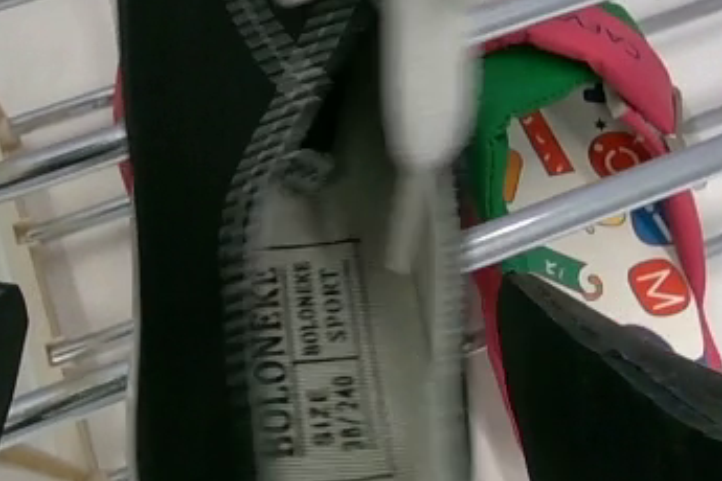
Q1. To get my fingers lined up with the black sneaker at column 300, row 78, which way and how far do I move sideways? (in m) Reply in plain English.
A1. Best guess: 0.007 m to the right.

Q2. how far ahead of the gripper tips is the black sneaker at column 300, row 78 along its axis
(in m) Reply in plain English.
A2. The black sneaker at column 300, row 78 is 0.018 m ahead.

